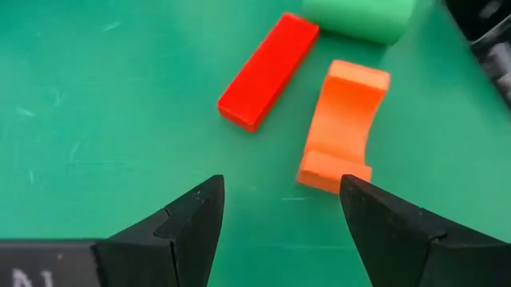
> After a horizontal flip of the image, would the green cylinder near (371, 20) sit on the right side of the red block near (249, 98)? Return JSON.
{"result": "no"}
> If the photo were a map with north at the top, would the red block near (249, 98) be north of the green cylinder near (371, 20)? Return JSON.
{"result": "no"}
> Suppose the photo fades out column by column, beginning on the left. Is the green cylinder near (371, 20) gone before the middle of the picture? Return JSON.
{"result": "no"}
